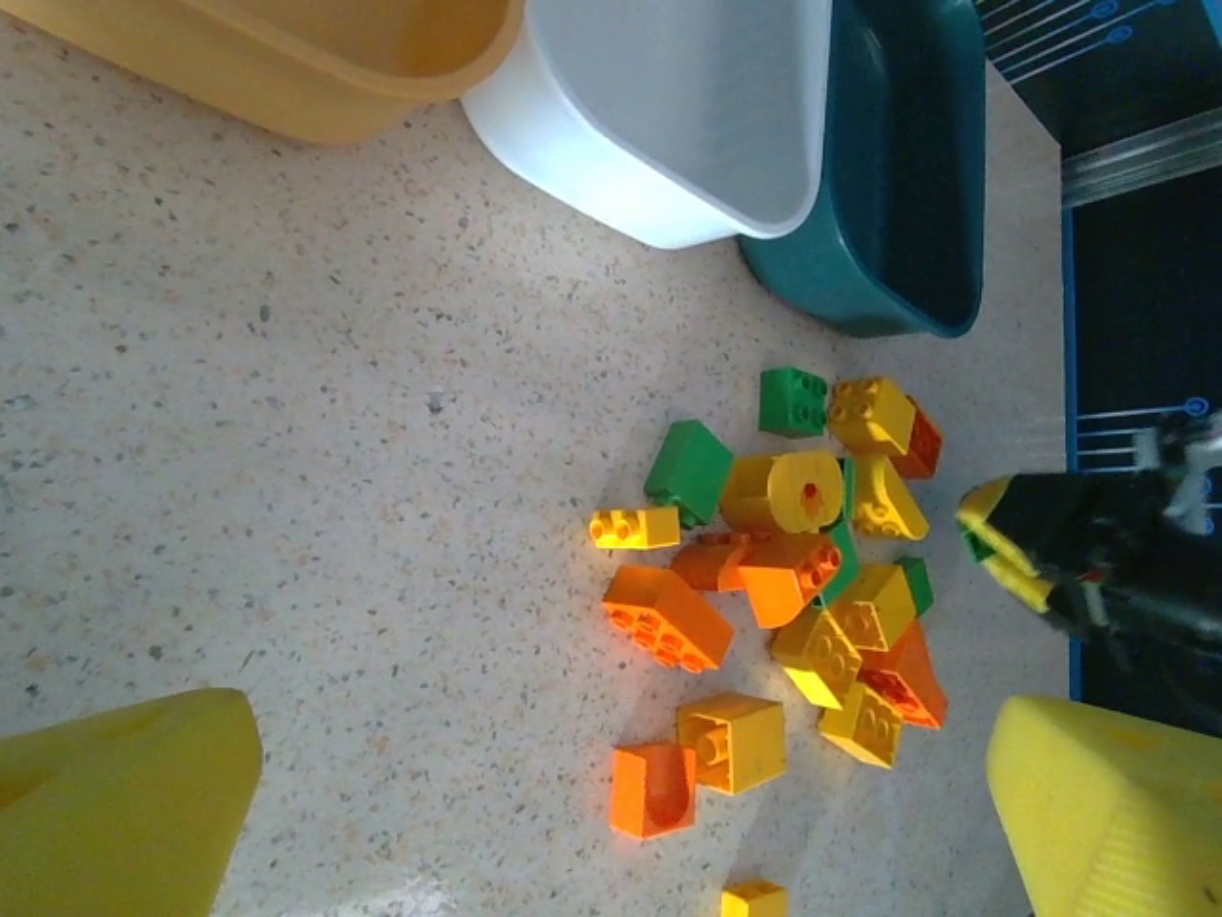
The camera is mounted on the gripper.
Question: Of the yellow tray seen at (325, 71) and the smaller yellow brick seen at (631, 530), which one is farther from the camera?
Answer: the smaller yellow brick

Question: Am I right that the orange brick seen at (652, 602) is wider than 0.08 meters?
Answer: nope

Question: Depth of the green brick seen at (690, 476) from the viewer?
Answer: 0.332 meters

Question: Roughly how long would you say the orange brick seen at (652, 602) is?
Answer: 0.058 meters

